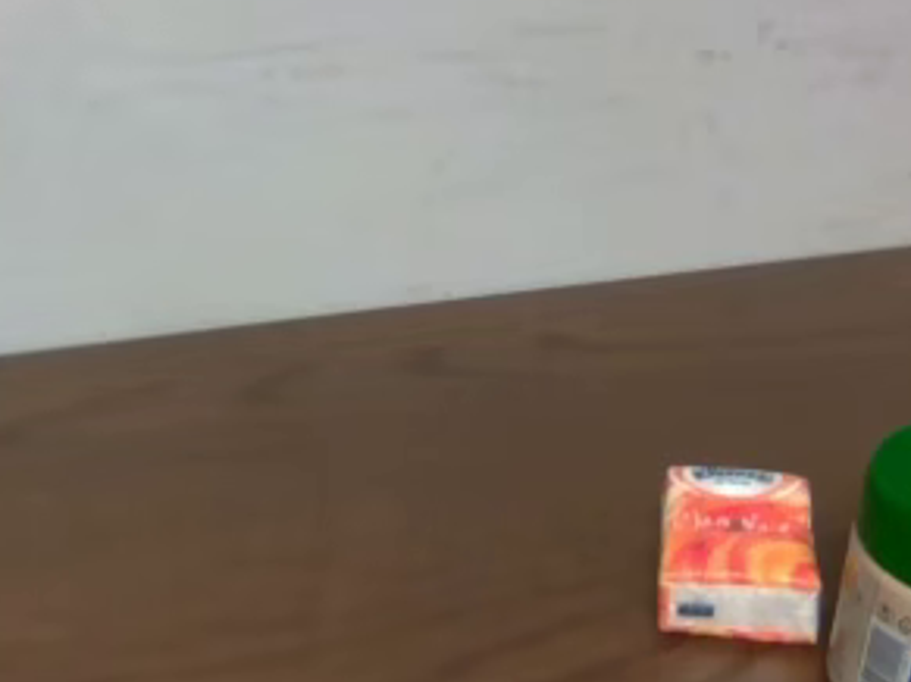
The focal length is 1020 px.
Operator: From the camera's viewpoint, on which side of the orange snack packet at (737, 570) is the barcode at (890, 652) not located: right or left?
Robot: Left
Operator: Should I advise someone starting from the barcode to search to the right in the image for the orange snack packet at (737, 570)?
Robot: No
